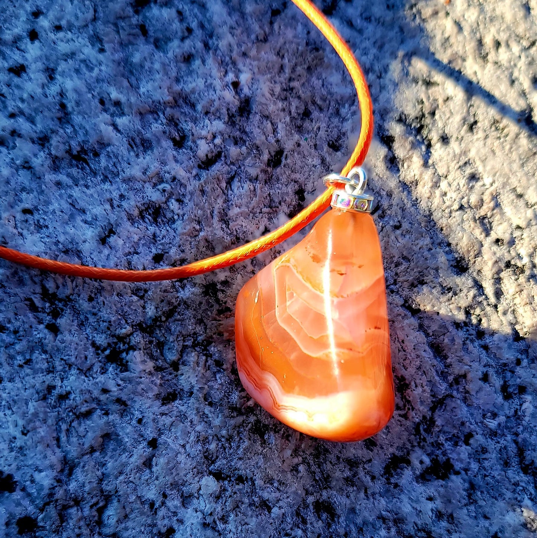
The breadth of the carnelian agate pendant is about 1 inch.
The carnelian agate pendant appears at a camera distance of 3 inches.
